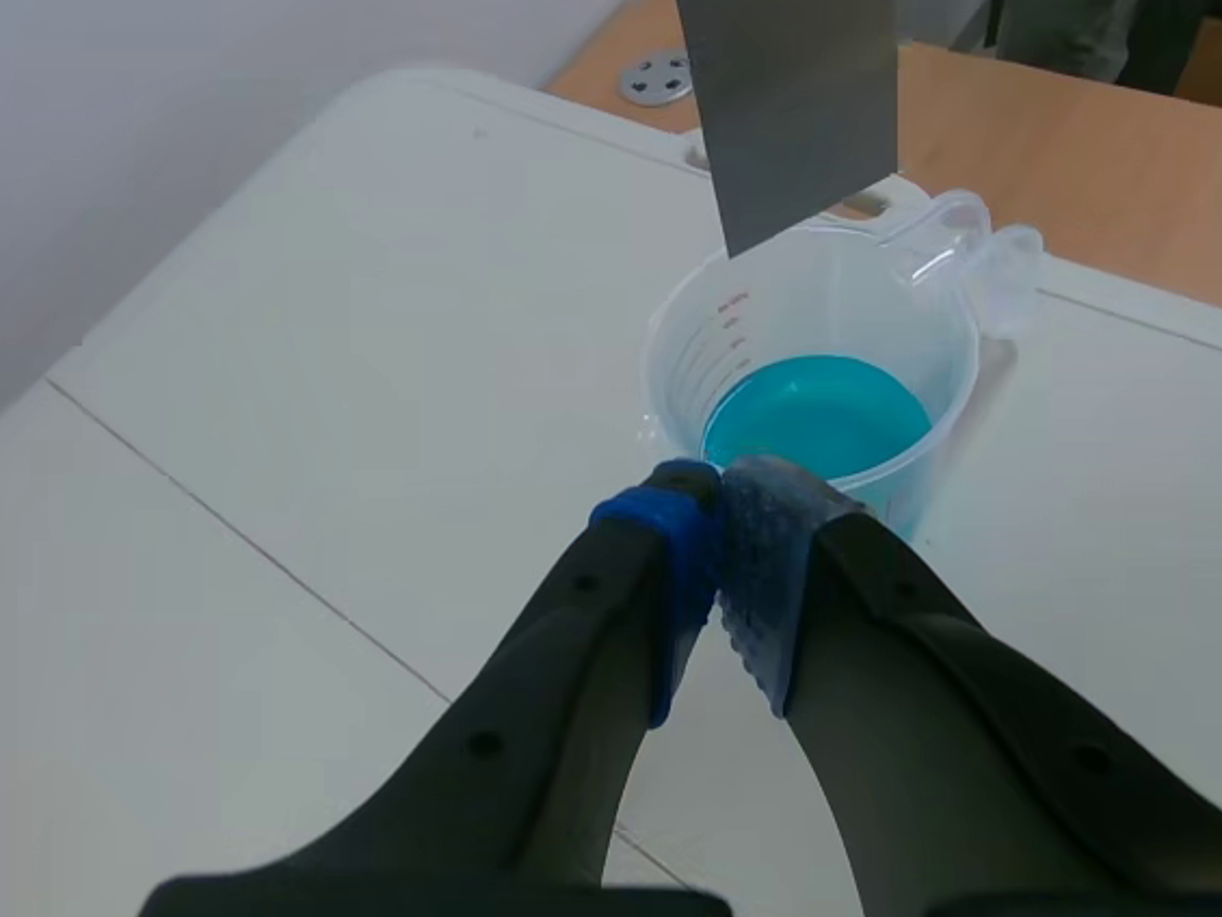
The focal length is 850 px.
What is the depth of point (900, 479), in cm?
23.2
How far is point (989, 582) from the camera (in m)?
0.277
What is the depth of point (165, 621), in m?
0.340
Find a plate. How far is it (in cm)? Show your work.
Pixel: (786, 65)
Opposite edges: (696, 94), (897, 89)
Apparent size = sqrt((897 - 696)^2 + (94 - 89)^2) = 201 px
Physical size: about 5.0 cm
Distance from the camera = focal length * physical size / apparent size = 850 * 5.0 / 201 = 21.1 cm
